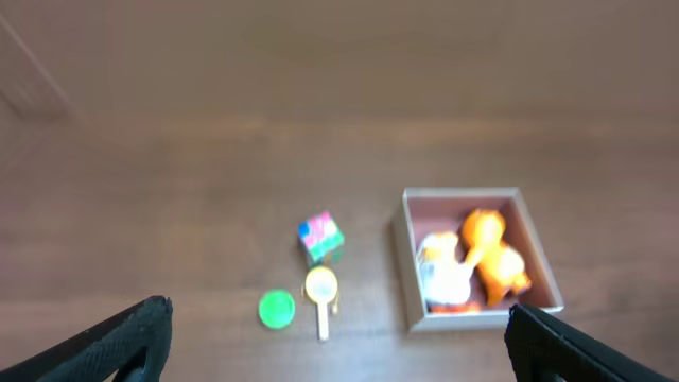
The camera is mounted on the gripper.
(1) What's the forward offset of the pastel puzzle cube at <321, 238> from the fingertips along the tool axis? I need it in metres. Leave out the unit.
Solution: 0.370
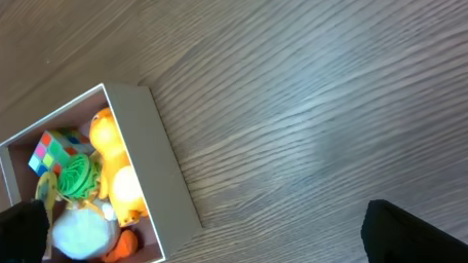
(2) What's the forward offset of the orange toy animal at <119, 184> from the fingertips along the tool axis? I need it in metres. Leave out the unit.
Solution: 0.223
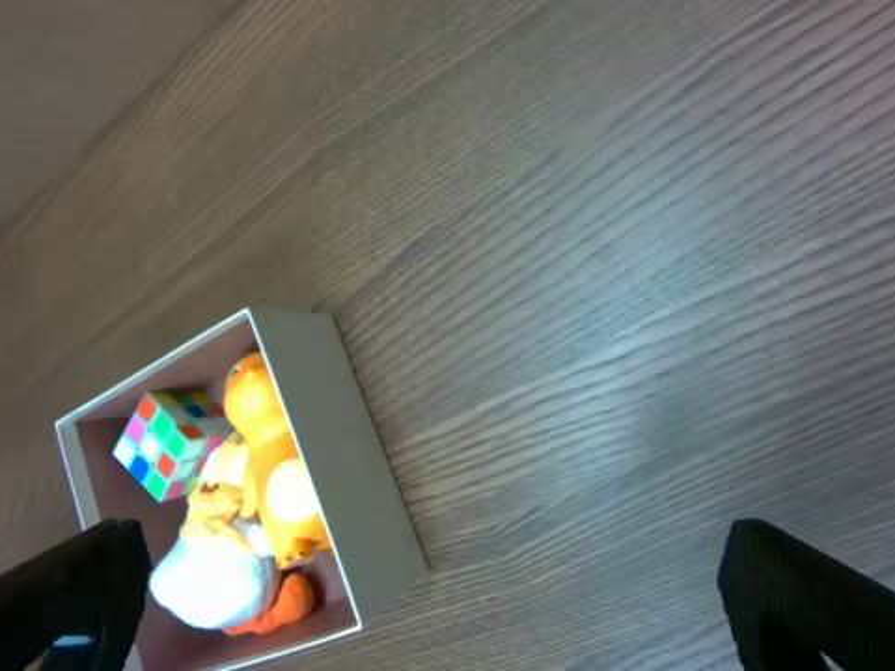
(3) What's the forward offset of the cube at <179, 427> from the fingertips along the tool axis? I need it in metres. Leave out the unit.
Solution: 0.286
